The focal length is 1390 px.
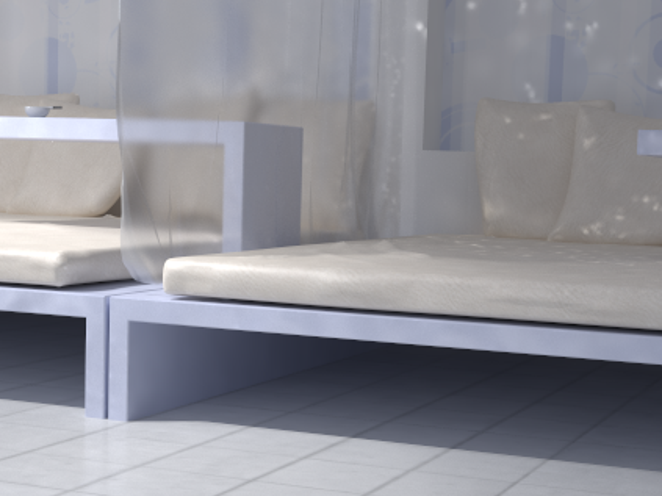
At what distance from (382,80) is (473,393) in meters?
1.44

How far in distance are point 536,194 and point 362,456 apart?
80.9 inches

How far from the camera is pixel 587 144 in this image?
4735 millimetres

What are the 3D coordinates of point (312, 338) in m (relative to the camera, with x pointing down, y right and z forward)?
(0.28, -0.06, 4.33)

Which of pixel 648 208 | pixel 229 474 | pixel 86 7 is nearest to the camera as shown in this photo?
pixel 229 474

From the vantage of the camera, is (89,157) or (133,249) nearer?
(133,249)

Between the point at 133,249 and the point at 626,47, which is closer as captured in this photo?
the point at 133,249

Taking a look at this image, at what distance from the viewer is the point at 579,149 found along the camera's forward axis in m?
4.74

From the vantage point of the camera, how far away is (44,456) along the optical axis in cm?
292

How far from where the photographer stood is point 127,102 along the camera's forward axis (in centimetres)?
343

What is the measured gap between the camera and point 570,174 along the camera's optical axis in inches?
190

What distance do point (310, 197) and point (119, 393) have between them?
1282 millimetres

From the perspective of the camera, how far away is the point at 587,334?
2.88 metres

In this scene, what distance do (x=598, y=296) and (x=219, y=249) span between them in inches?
52.3

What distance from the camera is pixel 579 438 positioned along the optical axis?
3283 millimetres

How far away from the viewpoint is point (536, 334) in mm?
2927

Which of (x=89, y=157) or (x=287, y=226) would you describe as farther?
(x=89, y=157)

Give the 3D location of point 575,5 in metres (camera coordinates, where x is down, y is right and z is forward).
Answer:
(-0.89, 0.89, 5.11)

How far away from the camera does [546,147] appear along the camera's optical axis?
4882 millimetres

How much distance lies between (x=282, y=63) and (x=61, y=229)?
843 mm

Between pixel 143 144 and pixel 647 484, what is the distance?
1.50 metres

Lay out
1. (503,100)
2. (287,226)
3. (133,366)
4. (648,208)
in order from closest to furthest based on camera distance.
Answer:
(133,366)
(287,226)
(648,208)
(503,100)

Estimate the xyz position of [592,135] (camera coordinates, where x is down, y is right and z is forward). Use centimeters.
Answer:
(-38, 89, 474)
